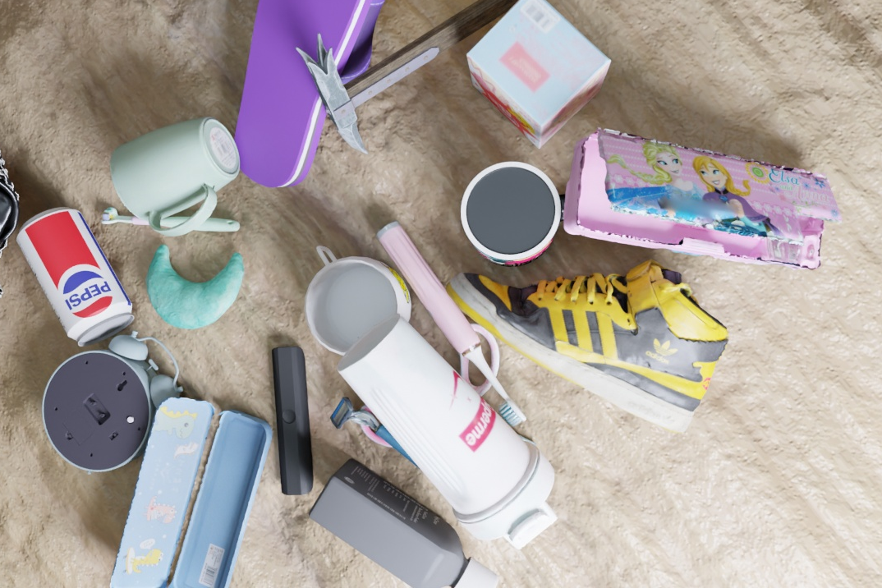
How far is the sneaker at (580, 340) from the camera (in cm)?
65.7
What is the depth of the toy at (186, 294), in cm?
77.1
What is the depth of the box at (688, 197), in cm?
60.5
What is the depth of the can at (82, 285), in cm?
77.7
